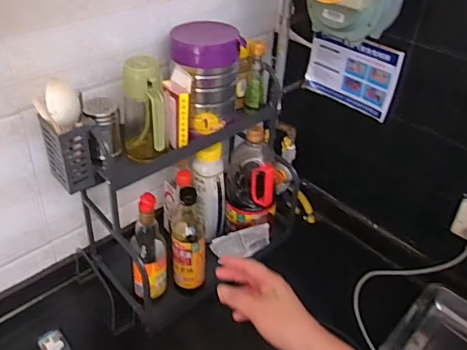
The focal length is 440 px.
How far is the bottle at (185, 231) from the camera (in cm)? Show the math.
Edges: (185, 186), (190, 290)
True span ≈ 20.2 cm
Span in pixels = √((190 - 185)² + (290 - 186)²) = 104 px
Depth = focal length × true span / span in pixels = 440 × 20.2 / 104 = 85.5 cm
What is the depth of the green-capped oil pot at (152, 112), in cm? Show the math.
Edges: (142, 55), (146, 161)
True span ≈ 17.9 cm
Span in pixels = √((146 - 142)² + (161 - 55)²) = 106 px
Depth = focal length × true span / span in pixels = 440 × 17.9 / 106 = 74.3 cm
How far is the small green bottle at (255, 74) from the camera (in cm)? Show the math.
Edges: (259, 40), (253, 109)
True span ≈ 13.9 cm
Span in pixels = √((259 - 253)² + (109 - 40)²) = 69 px
Depth = focal length × true span / span in pixels = 440 × 13.9 / 69 = 88.6 cm
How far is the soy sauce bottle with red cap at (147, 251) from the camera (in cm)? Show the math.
Edges: (147, 191), (152, 298)
True span ≈ 20.2 cm
Span in pixels = √((152 - 147)² + (298 - 191)²) = 107 px
Depth = focal length × true span / span in pixels = 440 × 20.2 / 107 = 83.1 cm
